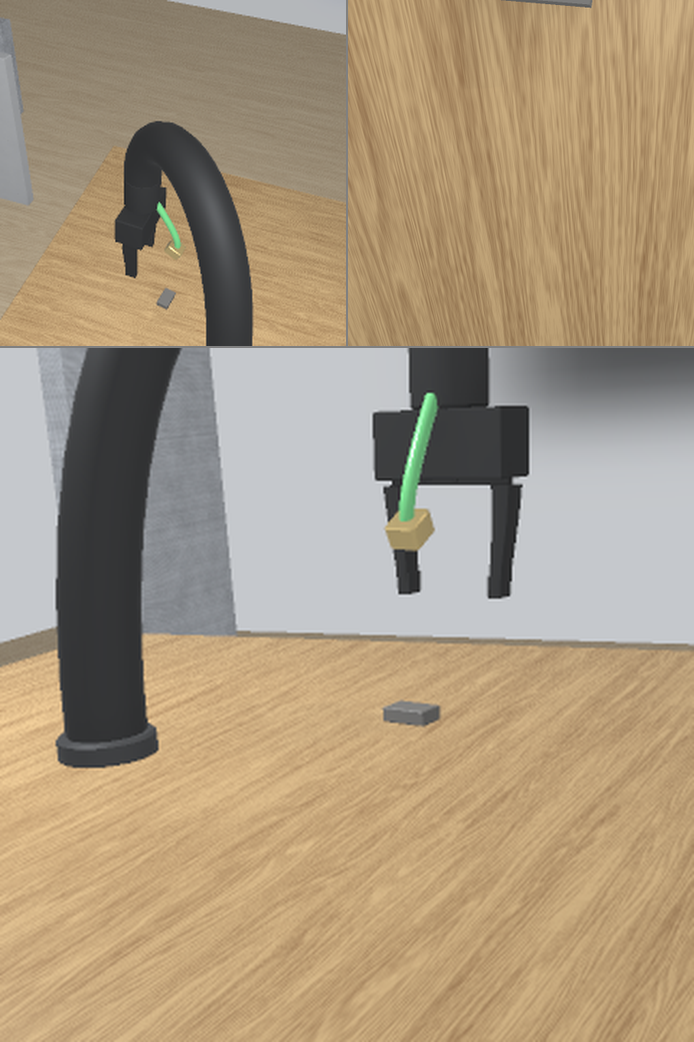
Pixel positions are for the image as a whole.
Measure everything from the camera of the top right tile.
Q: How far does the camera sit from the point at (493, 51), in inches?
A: 6.3 in, roughly.
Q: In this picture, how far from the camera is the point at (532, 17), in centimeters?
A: Estimated at 15.6 cm.
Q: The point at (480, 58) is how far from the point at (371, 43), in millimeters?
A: Close to 41 mm.
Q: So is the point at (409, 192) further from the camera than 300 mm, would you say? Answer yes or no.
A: No
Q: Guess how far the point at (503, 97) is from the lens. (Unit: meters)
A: Close to 0.168 m.
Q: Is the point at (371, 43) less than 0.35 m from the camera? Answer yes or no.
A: Yes
